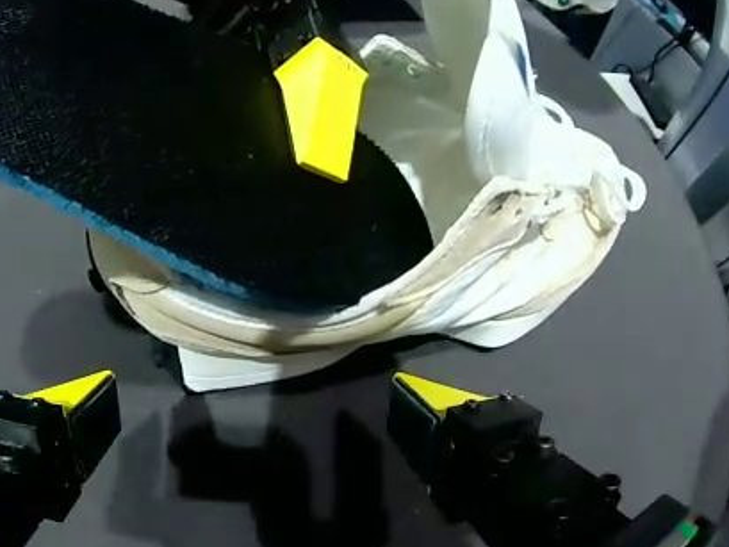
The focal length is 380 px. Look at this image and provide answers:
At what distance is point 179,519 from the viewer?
139mm

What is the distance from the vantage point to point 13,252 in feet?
0.552

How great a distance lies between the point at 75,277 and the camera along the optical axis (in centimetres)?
17.3

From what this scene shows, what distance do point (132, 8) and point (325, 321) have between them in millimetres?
101

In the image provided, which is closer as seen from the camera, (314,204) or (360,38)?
(314,204)

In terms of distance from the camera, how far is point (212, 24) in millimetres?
133

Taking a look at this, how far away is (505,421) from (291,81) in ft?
0.353

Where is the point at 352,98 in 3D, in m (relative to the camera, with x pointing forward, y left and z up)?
(0.108, 0.002, 0.053)

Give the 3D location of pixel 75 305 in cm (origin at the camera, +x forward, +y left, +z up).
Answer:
(16.7, 16.0, -2.2)

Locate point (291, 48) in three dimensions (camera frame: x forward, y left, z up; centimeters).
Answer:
(10.1, 2.0, 7.0)

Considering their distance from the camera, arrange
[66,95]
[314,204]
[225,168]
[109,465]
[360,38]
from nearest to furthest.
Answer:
[66,95], [225,168], [314,204], [109,465], [360,38]

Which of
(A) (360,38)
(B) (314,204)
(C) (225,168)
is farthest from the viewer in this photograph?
(A) (360,38)

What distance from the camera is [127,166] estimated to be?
5.8 cm

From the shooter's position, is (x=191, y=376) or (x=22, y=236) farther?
(x=22, y=236)

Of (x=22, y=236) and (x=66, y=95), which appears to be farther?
(x=22, y=236)

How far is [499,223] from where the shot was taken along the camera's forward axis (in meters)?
0.113

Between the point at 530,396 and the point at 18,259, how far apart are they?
0.325m

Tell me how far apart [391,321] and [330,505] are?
10.4cm

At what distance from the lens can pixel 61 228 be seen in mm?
181

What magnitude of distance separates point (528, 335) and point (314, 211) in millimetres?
161

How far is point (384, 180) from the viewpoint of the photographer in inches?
5.20

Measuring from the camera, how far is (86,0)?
5.0cm
